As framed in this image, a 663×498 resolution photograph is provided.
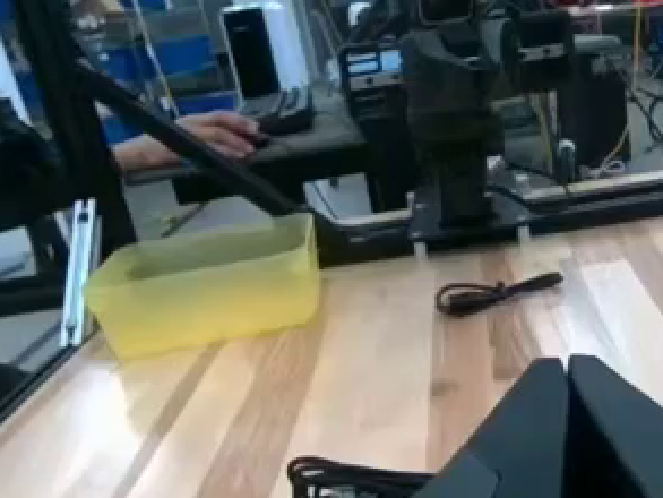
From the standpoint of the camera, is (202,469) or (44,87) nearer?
(202,469)

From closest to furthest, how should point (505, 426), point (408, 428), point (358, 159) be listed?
point (505, 426) → point (408, 428) → point (358, 159)

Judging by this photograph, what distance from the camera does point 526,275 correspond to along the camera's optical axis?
2.086ft

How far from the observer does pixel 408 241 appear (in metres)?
0.751

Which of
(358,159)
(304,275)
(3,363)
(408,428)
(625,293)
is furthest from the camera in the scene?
(358,159)

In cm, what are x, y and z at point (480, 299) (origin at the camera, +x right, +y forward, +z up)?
(12.3, 59.1, -4.2)

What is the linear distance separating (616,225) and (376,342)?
29.9 centimetres

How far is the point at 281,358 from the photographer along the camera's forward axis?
0.590 m

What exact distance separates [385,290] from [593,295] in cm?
19.7

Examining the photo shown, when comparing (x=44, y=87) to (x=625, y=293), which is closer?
(x=625, y=293)

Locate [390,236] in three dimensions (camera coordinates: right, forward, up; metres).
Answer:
(0.062, 0.755, 0.013)

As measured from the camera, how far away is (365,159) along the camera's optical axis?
44.48 inches

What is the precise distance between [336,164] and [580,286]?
0.601m

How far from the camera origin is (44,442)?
551 mm

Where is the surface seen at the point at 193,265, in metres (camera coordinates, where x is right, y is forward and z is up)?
(-0.127, 0.745, -0.017)

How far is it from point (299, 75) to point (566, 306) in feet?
5.161

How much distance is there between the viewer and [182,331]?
645 millimetres

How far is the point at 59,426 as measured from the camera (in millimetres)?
568

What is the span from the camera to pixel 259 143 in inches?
45.90

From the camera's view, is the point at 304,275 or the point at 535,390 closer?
the point at 535,390

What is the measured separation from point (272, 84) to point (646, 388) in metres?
1.650

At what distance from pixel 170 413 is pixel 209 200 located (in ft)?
2.088

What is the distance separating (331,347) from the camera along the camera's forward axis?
0.586 metres
